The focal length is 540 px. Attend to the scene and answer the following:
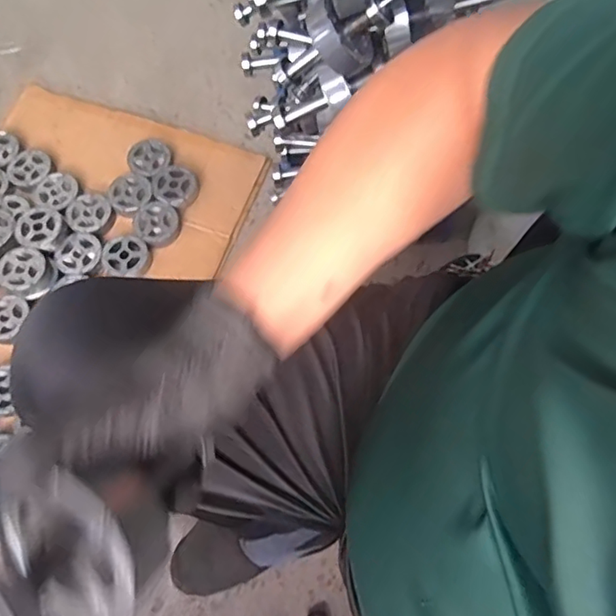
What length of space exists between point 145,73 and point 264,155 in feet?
1.077

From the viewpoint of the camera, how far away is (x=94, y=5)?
3.984 ft

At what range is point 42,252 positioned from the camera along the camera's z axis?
3.068 ft

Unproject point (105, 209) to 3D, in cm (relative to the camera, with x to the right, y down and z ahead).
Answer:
(-36.3, -17.9, 98.4)

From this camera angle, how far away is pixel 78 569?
0.254m

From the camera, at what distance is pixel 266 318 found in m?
0.299

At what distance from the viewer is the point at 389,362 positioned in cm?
48.1

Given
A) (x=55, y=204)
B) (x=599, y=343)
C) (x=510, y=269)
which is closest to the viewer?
(x=599, y=343)

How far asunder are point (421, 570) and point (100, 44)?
1.224 m

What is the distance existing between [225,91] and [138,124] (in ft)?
0.624

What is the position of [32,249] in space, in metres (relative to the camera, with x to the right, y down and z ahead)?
(-0.465, -0.099, 0.931)

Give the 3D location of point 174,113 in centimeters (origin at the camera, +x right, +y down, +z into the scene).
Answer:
(-27.1, -39.6, 109.9)

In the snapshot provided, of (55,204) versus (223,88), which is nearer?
(55,204)

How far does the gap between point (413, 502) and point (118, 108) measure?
1028 millimetres

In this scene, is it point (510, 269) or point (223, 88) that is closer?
point (510, 269)

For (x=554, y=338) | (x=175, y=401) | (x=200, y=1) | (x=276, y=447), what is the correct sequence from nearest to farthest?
1. (x=554, y=338)
2. (x=175, y=401)
3. (x=276, y=447)
4. (x=200, y=1)

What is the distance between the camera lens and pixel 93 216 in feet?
3.216

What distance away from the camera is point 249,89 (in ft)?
3.665

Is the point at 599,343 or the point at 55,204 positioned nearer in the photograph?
the point at 599,343

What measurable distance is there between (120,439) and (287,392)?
18.8 centimetres

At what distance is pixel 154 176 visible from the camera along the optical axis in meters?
1.004

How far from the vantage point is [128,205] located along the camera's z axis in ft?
3.230

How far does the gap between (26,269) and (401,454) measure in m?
0.784
